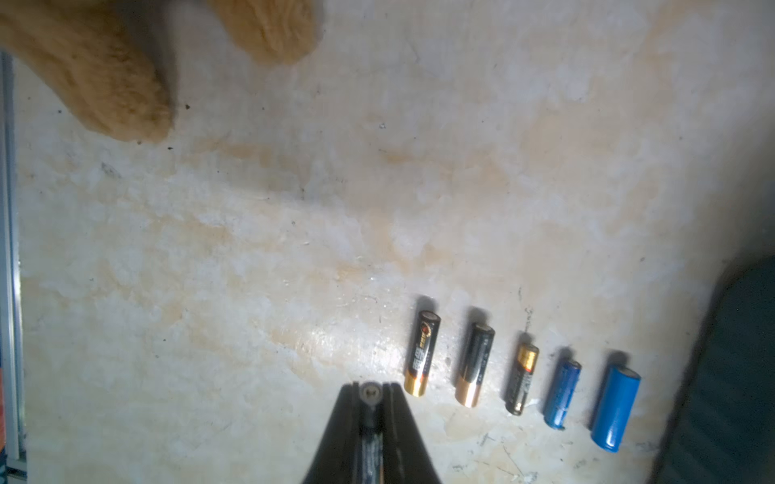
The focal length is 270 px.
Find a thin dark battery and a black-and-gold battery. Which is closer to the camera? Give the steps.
Thin dark battery: pixel (371, 444), depth ≈ 8.1 cm
Black-and-gold battery: pixel (421, 353), depth ≈ 16.5 cm
Depths: 8.1 < 16.5
Closer: thin dark battery
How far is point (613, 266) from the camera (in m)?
0.161
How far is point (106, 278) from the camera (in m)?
0.185
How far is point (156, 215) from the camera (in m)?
0.176
